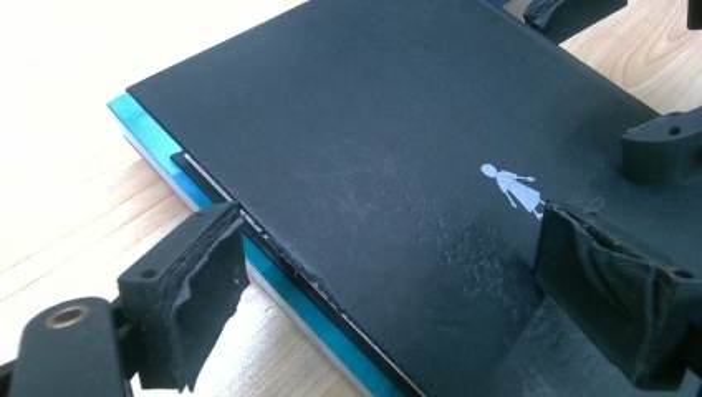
What's the distance from my viewpoint to the spot at pixel (436,227)? In cm, please. Just the number. 9.8
Give me the range from the camera to the spot at pixel (663,161). In cm, please. Just the number. 10.3
Estimate the real-world distance between the spot at pixel (530,40) and the spot at pixel (229,196). In cm, please. Just the number. 13.9
Which is farther away in this picture, the spot at pixel (229,196) or the spot at pixel (530,40)? spot at pixel (530,40)
Estimate depth: the spot at pixel (540,325). In cm, please. Just the number. 8.9
Give the depth of the spot at pixel (664,240) relative to the camera. In cm, please. Just the number. 10.1
the camera and the spot at pixel (484,252) less than 5 cm apart? No
